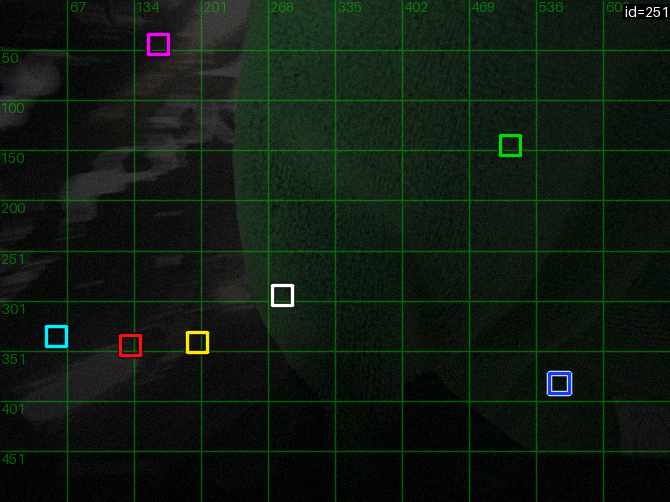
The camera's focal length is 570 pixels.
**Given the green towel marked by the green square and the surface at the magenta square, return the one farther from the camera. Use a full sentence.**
Out of the green towel marked by the green square and the surface at the magenta square, the one further from the camera is the surface at the magenta square.

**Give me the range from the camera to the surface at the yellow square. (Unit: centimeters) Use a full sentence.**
The surface at the yellow square appears at a camera distance of 19 cm.

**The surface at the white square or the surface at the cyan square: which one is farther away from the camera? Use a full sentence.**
In this photo, of the surface at the white square and the surface at the cyan square, the more distant one is the surface at the cyan square.

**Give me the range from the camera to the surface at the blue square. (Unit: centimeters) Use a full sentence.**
The surface at the blue square appears at a camera distance of 16 cm.

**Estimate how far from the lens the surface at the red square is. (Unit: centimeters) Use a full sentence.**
In this image, the depth of the surface at the red square is roughly 20 cm.

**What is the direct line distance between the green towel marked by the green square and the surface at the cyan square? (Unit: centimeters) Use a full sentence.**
The distance of the green towel marked by the green square from the surface at the cyan square is about 17 cm.

